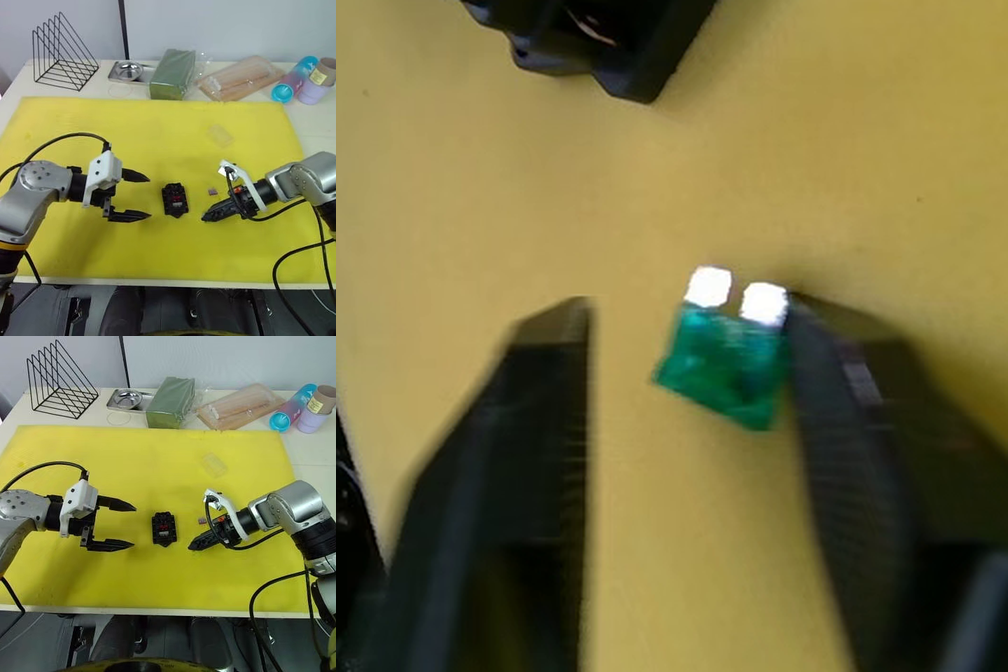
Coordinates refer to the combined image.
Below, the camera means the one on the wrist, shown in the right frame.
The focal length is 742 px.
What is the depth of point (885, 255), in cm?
9.3
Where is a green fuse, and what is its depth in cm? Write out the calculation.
Position in the image: (722, 363)
Opposite edges: (709, 408), (756, 284)
Size in the image = √((756 − 709)² + (408 − 284)²) = 133 px
Actual size ≈ 1.8 cm
Depth = focal length × actual size / size in the image = 742 × 1.8 / 133 = 10.0 cm
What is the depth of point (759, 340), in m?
0.097
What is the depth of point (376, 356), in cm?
18.4
